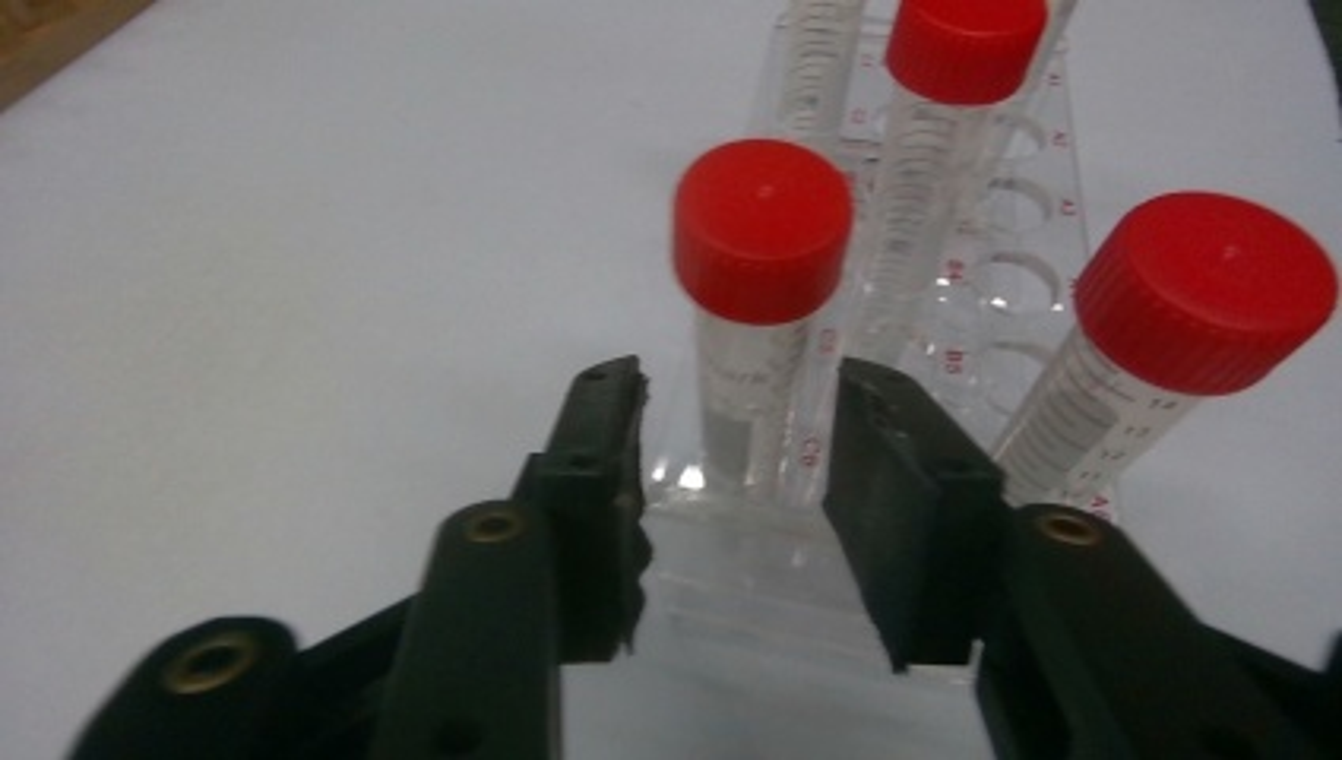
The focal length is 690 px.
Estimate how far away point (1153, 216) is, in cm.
7.4
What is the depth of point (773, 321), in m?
0.069
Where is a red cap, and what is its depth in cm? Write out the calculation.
Position in the image: (1210, 277)
Opposite edges: (1145, 380), (1265, 209)
Size in pixels = sqrt((1265 - 1145)**2 + (380 - 209)**2) = 209 px
Real size ~ 2.1 cm
Depth = focal length * real size / size in pixels = 690 * 2.1 / 209 = 6.9 cm
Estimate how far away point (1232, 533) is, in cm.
18.5
